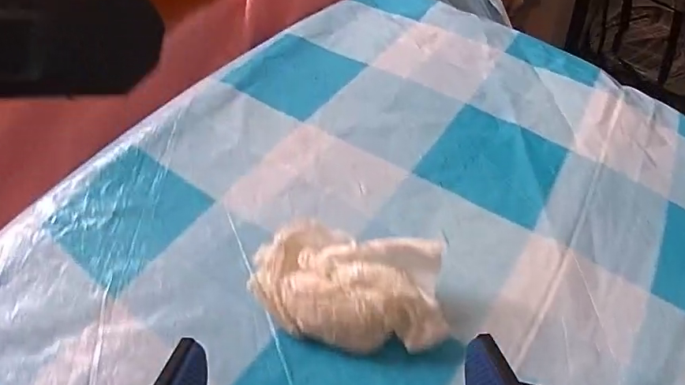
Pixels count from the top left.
Q: How long is the crumpled tissue seen at (x=352, y=289), as best you can tell? I need it in cm. Digits only.
A: 6.2
Q: For a two-finger grasp, how wide is the crumpled tissue seen at (x=352, y=289)? I need it in cm. Digits only.
A: 3.7
